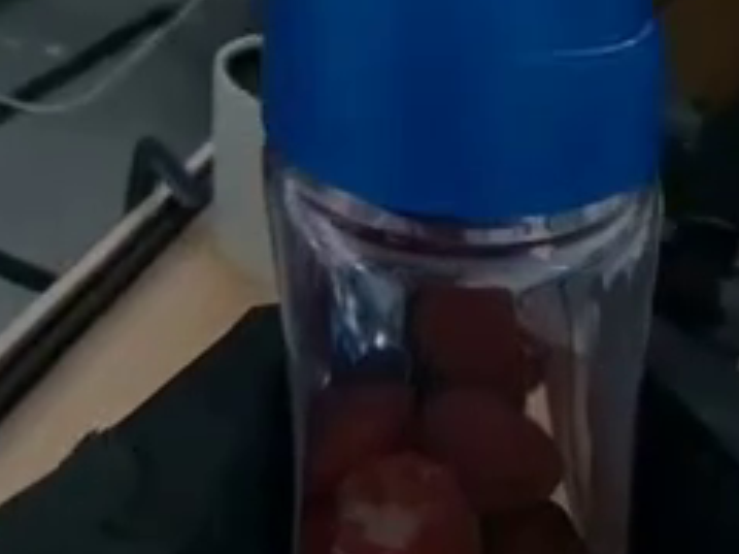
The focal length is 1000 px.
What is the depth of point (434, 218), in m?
0.080
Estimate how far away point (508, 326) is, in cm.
8.3
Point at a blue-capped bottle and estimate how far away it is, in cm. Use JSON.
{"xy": [462, 91], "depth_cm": 7.9}
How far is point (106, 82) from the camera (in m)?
2.821
